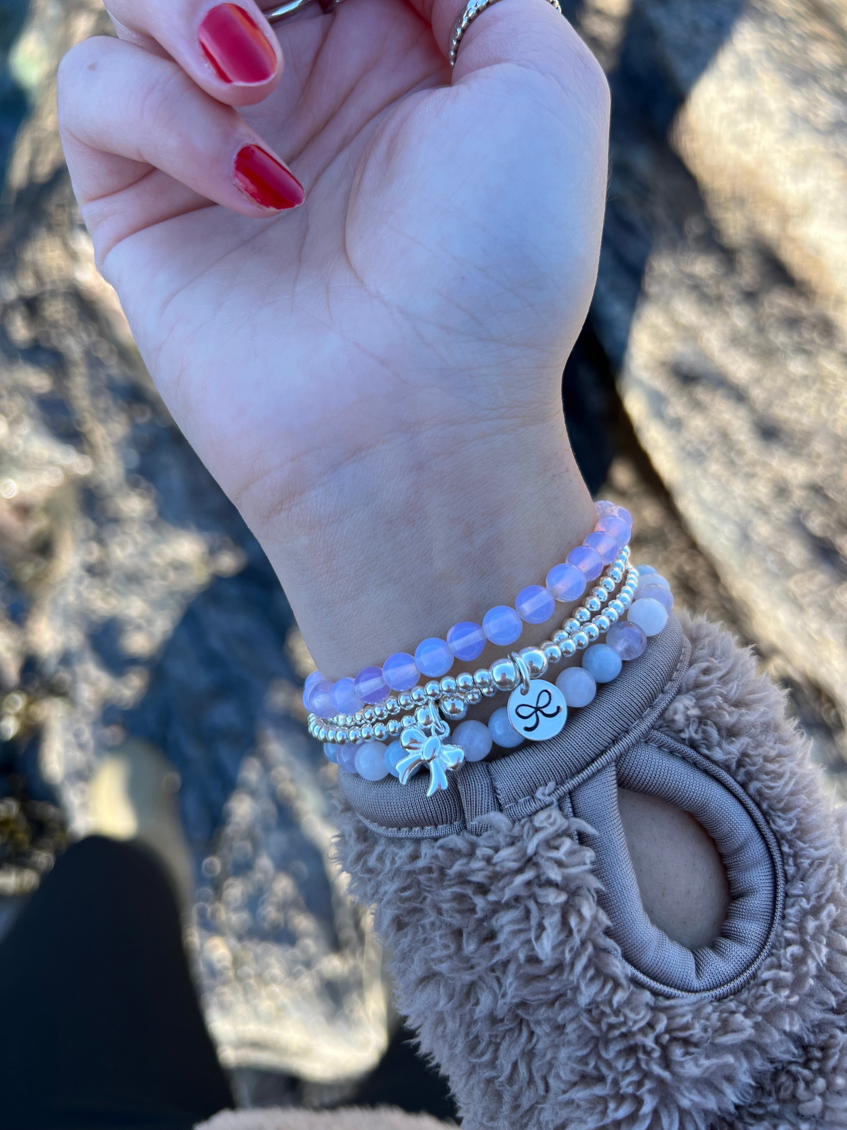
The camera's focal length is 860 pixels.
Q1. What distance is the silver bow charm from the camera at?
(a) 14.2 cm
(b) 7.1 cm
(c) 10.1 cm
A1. a

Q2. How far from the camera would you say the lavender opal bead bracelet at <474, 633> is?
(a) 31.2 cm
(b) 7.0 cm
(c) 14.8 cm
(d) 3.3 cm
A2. c

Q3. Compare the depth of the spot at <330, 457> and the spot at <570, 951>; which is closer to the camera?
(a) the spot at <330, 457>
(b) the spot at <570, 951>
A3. b

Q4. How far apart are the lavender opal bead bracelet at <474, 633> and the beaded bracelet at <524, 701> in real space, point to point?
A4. 1.4 cm

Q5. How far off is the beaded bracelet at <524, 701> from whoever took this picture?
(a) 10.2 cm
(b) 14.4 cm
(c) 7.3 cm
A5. b

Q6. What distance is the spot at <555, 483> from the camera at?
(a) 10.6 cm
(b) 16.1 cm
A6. b

